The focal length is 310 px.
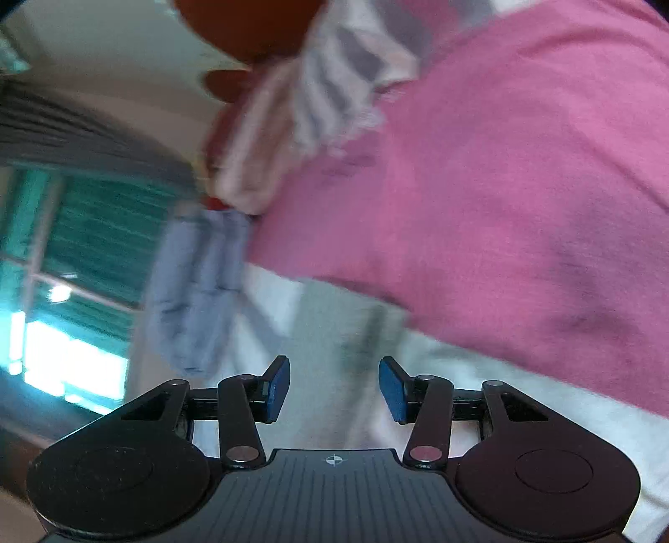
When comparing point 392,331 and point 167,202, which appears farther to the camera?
point 167,202

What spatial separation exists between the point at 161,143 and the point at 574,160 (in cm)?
190.3

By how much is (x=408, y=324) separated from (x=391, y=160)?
151mm

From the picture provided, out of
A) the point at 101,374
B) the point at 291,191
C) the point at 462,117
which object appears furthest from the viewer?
the point at 101,374

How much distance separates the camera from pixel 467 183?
153mm

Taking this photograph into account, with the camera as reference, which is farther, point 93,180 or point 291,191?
point 93,180

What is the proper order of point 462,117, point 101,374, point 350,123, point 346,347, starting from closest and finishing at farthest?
point 462,117
point 346,347
point 350,123
point 101,374

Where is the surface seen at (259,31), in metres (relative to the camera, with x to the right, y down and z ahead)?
(-0.223, -0.751, 0.667)

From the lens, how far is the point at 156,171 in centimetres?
138.8

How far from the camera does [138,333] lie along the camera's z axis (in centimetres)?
150.8

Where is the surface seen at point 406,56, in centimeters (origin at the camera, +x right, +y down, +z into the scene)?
(7.8, -25.8, 27.2)

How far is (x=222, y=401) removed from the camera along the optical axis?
7.9cm

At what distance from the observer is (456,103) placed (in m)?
0.180

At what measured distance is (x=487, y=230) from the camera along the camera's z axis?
0.430 ft

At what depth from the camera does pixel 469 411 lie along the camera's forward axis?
0.274 feet

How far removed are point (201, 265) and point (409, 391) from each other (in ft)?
2.837

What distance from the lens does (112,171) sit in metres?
1.278

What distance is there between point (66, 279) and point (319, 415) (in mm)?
1944

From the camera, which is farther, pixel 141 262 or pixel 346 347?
pixel 141 262

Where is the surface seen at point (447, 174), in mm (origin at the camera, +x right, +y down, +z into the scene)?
(66, -67, 170)

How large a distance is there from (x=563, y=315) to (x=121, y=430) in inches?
5.26

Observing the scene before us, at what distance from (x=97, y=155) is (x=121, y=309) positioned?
0.891 meters

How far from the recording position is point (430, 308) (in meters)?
0.152
